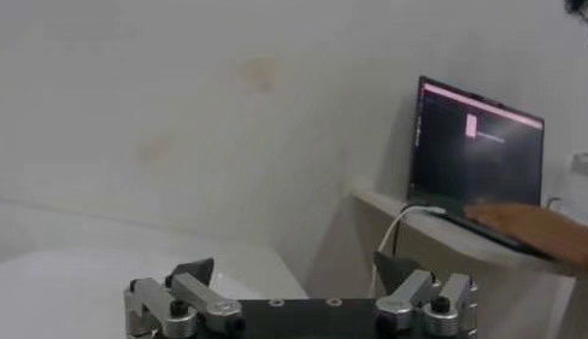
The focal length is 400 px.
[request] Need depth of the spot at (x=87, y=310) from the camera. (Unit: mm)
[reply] about 397 mm
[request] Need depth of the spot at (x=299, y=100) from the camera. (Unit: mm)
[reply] about 767 mm
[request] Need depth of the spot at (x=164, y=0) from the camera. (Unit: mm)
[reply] about 662 mm
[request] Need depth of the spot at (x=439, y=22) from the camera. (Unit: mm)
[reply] about 826 mm
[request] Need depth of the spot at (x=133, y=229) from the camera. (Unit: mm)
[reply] about 674 mm
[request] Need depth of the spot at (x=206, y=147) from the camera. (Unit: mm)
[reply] about 730 mm
